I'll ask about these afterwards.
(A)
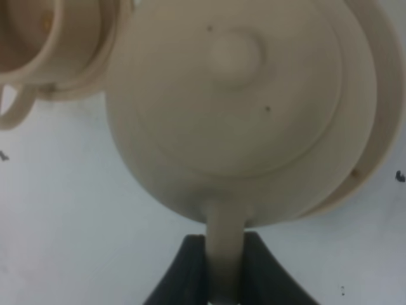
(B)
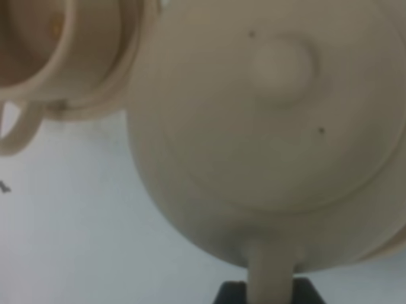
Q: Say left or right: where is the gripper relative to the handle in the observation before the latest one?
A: right
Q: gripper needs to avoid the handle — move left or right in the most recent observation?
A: right
